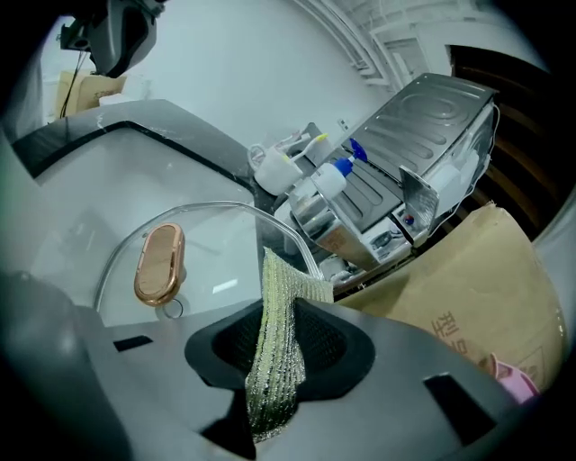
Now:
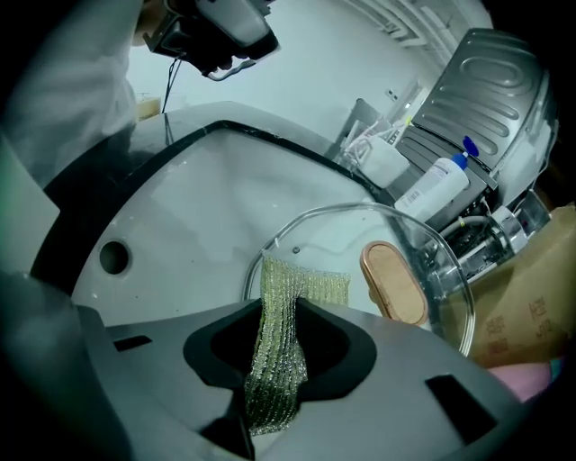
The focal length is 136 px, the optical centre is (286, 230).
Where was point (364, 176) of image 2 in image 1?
[254, 181]
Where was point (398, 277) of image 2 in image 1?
[163, 256]
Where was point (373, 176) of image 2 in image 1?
[263, 181]
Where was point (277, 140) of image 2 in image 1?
[165, 140]
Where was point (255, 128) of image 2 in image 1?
[148, 129]
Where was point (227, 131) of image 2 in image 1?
[127, 130]
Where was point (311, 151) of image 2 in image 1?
[194, 153]
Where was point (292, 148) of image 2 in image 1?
[177, 148]
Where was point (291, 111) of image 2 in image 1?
[244, 120]
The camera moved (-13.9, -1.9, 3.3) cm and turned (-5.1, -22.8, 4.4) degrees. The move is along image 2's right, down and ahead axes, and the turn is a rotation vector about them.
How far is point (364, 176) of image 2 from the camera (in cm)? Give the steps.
In image 1: (254, 181)
Lens distortion: too large to triangulate
Depth by eye: about 28.0 cm
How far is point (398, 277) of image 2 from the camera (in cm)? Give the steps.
In image 1: (163, 256)
Lens distortion: too large to triangulate
Depth by eye: about 8.3 cm
